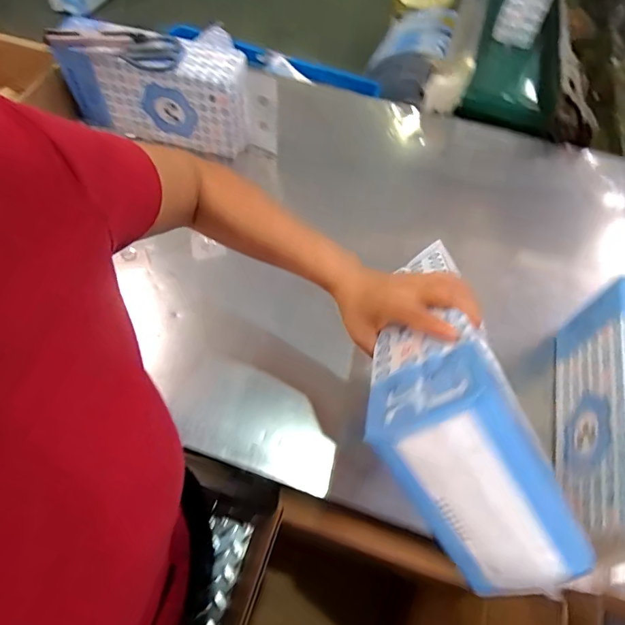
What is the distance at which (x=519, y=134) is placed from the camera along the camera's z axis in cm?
96.2

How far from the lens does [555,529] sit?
29.4 centimetres

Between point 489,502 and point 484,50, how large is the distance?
1268mm

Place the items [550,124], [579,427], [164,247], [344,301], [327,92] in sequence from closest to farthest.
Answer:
[344,301] → [579,427] → [164,247] → [550,124] → [327,92]

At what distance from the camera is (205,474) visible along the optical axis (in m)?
0.873

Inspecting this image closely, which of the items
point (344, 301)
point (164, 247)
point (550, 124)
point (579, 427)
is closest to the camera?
point (344, 301)

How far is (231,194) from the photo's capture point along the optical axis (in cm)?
45.4

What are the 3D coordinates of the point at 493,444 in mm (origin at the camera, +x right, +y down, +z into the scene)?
(109, 80, 275)

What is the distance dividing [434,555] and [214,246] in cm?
55.4

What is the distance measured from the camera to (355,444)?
0.726 m

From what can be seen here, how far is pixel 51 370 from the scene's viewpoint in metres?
0.262

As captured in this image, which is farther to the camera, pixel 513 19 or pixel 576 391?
pixel 513 19

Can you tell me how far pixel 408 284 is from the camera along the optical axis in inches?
15.75

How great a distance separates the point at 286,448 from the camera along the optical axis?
61.4 cm

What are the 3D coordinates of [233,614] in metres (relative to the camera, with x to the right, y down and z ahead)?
(-0.134, 0.514, 0.780)

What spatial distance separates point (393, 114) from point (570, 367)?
650 millimetres

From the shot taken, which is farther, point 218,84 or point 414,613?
point 218,84

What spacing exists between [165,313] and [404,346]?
44.1 centimetres

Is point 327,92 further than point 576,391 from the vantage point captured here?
Yes

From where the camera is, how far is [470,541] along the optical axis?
0.306 meters

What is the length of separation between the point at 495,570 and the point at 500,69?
1.255 meters

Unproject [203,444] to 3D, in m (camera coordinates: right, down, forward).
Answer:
(-0.146, 0.177, 0.611)

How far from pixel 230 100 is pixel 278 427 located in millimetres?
535
